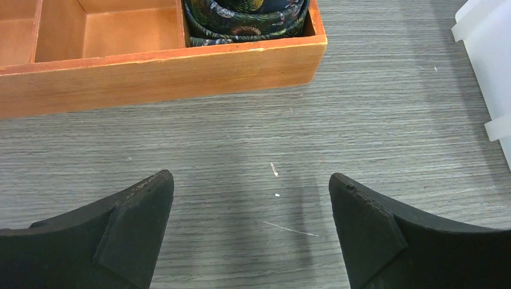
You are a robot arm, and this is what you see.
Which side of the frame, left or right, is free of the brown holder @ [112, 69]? right
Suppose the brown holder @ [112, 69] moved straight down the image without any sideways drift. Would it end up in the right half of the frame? no
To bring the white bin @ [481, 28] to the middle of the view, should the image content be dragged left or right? left
